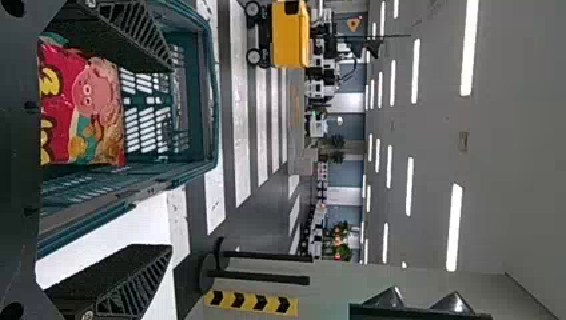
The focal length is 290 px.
<question>Need to know if point (402,203) is further from the camera than point (542,235). Reply YES or NO.</question>
<answer>YES</answer>
<question>Need to know if point (278,99) is further from the camera than point (443,244). Reply YES or NO.</question>
<answer>YES</answer>
<question>Need to know if point (531,166) is further from the camera than point (279,176). Reply YES or NO.</question>
<answer>NO</answer>
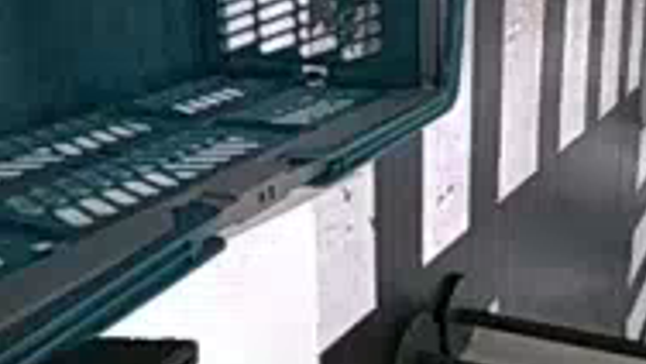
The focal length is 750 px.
<question>Need to know if point (32,166) is further from the camera than point (606,46). Reply YES or NO.</question>
<answer>NO</answer>
<question>Need to know if point (565,290) is further from the camera than point (245,211). Reply YES or NO.</question>
<answer>YES</answer>
<question>Need to know if point (15,135) is further from the camera than point (372,348). Reply YES or NO.</question>
<answer>NO</answer>
